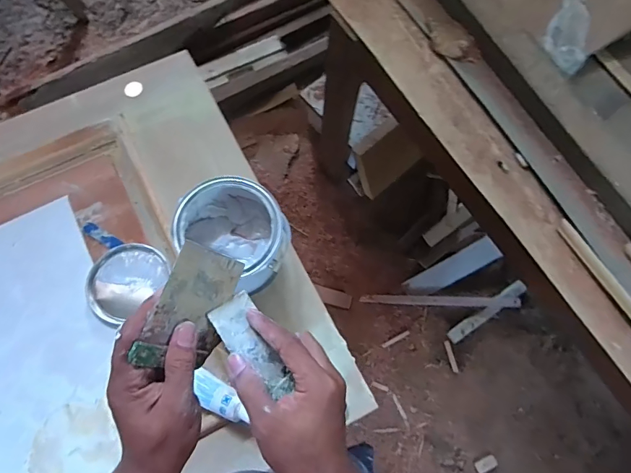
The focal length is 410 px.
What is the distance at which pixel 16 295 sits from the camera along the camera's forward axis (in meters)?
0.669

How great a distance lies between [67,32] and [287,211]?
1.321 m

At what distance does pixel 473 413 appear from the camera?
4.699ft

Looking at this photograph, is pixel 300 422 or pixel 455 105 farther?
pixel 455 105

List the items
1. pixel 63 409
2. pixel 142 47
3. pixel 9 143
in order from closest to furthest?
pixel 63 409 < pixel 9 143 < pixel 142 47

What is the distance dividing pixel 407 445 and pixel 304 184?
97.8 centimetres

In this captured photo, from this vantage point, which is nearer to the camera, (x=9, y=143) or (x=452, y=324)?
(x=9, y=143)

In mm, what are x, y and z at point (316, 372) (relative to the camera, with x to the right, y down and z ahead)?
(0, 115, 348)

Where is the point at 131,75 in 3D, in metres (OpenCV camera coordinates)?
(-0.370, -0.323, 0.803)

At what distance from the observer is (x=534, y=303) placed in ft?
5.025

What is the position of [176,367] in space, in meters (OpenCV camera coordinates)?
(-0.114, 0.107, 0.327)

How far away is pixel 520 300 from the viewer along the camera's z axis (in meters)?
1.500

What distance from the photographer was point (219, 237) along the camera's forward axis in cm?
62.3

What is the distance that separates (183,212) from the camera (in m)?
0.561

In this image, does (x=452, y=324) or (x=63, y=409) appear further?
(x=452, y=324)

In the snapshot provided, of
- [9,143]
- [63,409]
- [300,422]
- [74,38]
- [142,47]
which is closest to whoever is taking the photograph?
[300,422]

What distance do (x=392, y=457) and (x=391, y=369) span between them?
0.921ft

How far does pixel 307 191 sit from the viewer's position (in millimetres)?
1560

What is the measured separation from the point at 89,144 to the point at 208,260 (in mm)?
569

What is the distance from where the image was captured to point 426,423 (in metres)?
1.405

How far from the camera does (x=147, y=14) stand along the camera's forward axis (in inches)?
72.25

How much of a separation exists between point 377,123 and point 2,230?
3.555 ft

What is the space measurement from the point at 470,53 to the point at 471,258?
854mm
